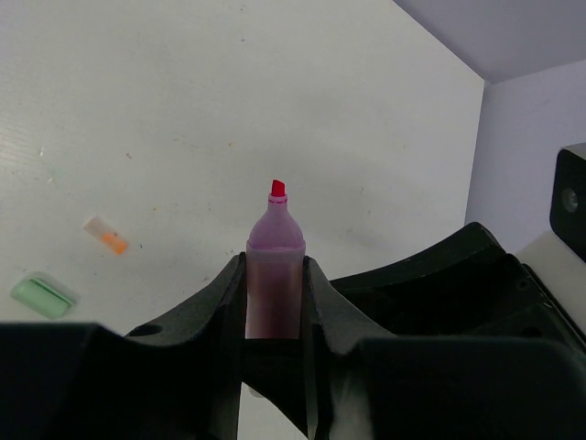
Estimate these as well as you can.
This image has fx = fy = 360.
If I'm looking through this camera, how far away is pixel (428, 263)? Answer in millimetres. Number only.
161

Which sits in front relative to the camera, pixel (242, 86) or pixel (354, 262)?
pixel (242, 86)

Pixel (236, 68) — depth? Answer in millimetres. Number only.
400

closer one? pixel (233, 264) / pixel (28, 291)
pixel (233, 264)

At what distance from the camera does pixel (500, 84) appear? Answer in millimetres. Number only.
724

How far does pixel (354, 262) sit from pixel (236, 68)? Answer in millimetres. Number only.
304

